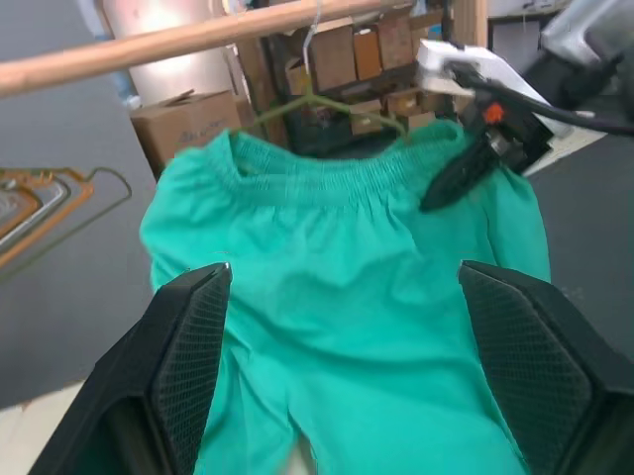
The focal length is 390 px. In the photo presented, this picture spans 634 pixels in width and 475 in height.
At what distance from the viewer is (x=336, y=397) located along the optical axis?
27.9 cm

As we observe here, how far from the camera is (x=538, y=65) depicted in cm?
25.7

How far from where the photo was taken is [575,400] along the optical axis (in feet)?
0.206

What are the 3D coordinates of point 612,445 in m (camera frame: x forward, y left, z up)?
(0.060, -0.046, -0.033)

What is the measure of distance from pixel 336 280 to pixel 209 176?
121mm

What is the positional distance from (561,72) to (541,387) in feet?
0.827

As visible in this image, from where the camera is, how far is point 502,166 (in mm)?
264

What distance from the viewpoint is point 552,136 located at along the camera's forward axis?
0.245m

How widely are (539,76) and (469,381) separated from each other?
216 mm

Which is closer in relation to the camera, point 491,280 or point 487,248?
point 491,280

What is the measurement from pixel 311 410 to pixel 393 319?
3.51 inches

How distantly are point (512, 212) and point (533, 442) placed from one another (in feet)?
0.729

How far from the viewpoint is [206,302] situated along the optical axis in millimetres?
85

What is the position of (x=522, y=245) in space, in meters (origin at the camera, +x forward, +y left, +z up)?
(0.266, -0.141, -0.005)

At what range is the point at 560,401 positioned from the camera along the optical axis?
0.217ft

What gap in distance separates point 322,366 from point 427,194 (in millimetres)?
148

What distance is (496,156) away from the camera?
10.24 inches

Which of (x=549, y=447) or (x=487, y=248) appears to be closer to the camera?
(x=549, y=447)

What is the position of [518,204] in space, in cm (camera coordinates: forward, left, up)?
(26.5, -13.8, 2.4)

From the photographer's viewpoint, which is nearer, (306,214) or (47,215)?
(306,214)

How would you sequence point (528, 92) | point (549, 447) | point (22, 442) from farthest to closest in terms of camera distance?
point (22, 442), point (528, 92), point (549, 447)

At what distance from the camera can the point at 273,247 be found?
288 millimetres

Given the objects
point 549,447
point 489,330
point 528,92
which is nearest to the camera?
point 549,447
